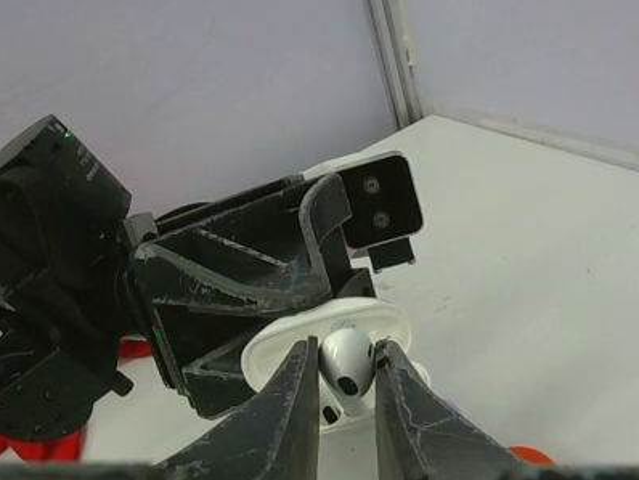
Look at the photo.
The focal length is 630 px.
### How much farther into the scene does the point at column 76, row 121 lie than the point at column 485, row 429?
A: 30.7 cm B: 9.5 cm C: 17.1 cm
A

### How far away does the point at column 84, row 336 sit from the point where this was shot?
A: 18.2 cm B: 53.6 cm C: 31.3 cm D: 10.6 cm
C

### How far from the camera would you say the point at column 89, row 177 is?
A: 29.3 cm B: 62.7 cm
A

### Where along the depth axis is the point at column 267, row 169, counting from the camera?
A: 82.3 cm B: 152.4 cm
A

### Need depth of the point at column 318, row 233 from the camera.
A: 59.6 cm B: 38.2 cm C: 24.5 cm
C

